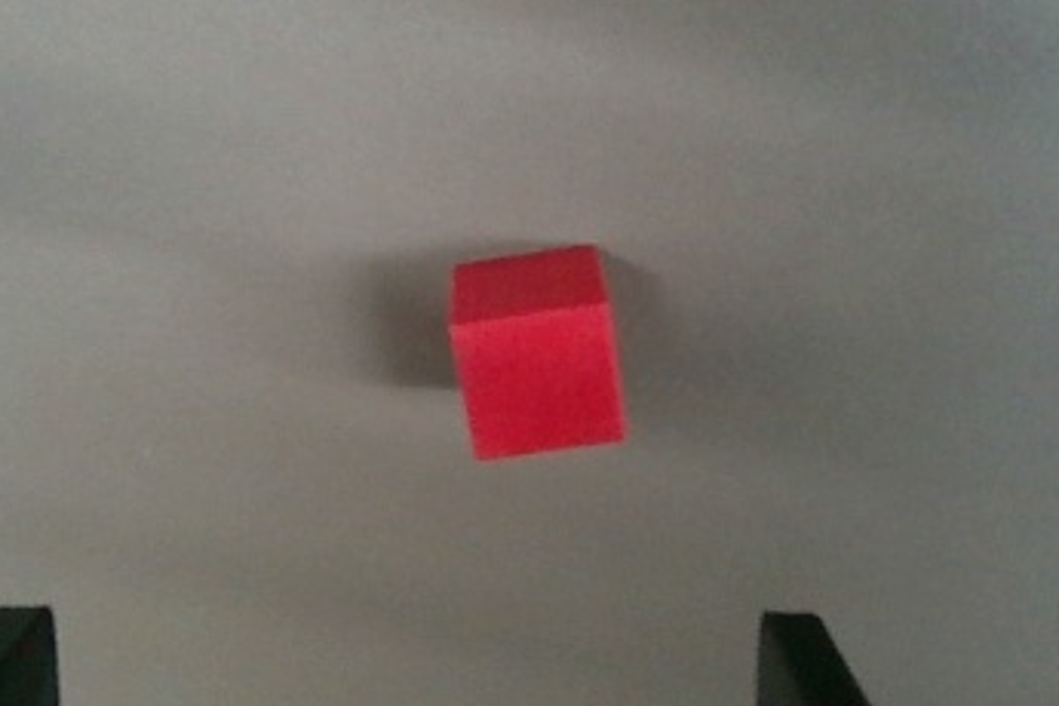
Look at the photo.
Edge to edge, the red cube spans 0.032 meters.
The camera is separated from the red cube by 0.237 meters.
